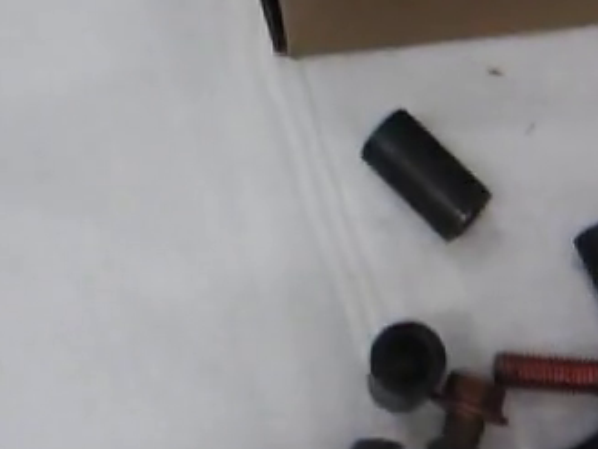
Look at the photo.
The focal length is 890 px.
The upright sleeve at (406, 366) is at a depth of 20.2 cm.
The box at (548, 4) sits 24.1 cm from the camera.
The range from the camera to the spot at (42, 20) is 26.6 cm.
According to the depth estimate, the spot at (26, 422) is 23.5 cm from the camera.
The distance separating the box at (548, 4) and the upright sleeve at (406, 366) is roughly 10.9 cm.
